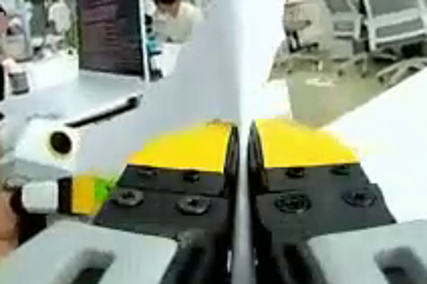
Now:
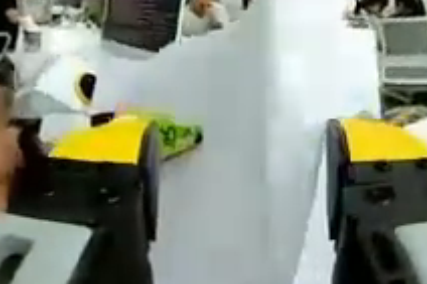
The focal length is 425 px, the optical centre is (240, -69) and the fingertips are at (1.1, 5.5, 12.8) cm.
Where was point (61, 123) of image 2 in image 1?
[34, 191]
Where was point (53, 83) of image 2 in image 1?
[26, 147]
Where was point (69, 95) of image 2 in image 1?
[44, 154]
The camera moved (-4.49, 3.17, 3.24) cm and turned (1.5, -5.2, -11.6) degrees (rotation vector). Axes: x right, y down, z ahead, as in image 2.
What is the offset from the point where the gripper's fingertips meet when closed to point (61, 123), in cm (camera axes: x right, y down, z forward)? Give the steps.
Same point in image 1: (34, 191)
Lens distortion: too large to triangulate
Estimated depth ~ 20.9 cm
Right of the camera ~ -10.3 cm
Down from the camera ~ 11.0 cm
From the fingertips = (right, down, depth) - fingertips = (-10.3, 11.0, 20.9) - (1.1, 5.5, 12.8) = (-11.4, 5.5, 8.1) cm
Between the fingers? no
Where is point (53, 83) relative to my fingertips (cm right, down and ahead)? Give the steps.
Same point in image 1: (26, 147)
Lens distortion: too large to triangulate
Estimated depth ~ 27.0 cm
Right of the camera ~ -13.5 cm
Down from the camera ~ 11.0 cm
From the fingertips = (right, down, depth) - fingertips = (-13.5, 11.0, 27.0) - (1.1, 5.5, 12.8) = (-14.6, 5.5, 14.2) cm
Between the fingers? no
